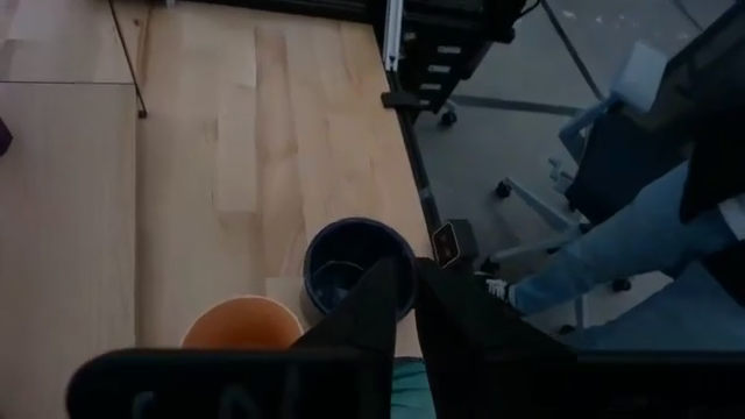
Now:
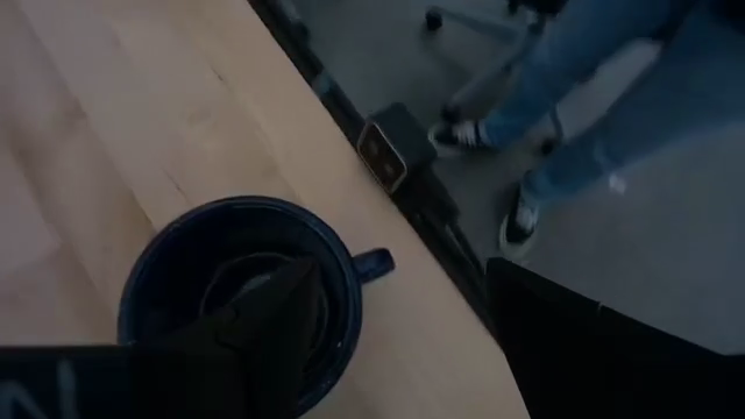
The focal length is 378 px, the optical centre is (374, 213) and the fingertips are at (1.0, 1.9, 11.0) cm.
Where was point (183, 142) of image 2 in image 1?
[338, 188]
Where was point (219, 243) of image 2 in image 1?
[347, 246]
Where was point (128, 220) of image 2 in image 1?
[292, 219]
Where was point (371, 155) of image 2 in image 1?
[440, 241]
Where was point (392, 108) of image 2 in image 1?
[464, 224]
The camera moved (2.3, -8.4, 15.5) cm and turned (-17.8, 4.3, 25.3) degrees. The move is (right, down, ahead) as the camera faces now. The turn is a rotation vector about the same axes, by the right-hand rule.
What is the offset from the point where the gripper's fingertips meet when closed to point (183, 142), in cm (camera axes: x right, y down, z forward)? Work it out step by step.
Same point in image 1: (338, 188)
Lens distortion: small
With the camera's turn undone = (338, 188) rotated by (17.8, -4.3, -25.3) degrees = (272, 93)
Parallax in x = 272 − 183 = 89 px
Pixels from centre = 272 − 374 = -102 px
Depth = (focal length × move right − pixels from centre × move ahead) / parallax = (378 × 2.3 − (-102) × 15.5) / 89 = (869.4 − (-1581)) / 89 = 2450.4 / 89 = 27.5 cm
Right of the camera ≈ -14.1 cm
Down from the camera ≈ -5.2 cm
Offset = (right, down, depth) − fingertips = (-14.1, -5.2, 27.5) − (1.0, 1.9, 11.0) = (-15.1, -7.1, 16.5) cm
If I closed now, would that point be between the fingertips? no
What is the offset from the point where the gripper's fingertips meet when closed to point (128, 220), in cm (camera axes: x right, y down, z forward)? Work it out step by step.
Same point in image 1: (292, 219)
Lens distortion: small
With the camera's turn undone = (292, 219) rotated by (17.8, -4.3, -25.3) degrees = (244, 145)
Parallax in x = 244 − 128 = 116 px
Pixels from centre = 244 − 374 = -130 px
Depth = (focal length × move right − pixels from centre × move ahead) / parallax = (378 × 2.3 − (-130) × 15.5) / 116 = (869.4 − (-2015)) / 116 = 2884.4 / 116 = 24.9 cm
Right of the camera ≈ -16.4 cm
Down from the camera ≈ 0.5 cm
Offset = (right, down, depth) − fingertips = (-16.4, 0.5, 24.9) − (1.0, 1.9, 11.0) = (-17.4, -1.4, 13.9) cm
If I closed now, would that point be between the fingertips? no
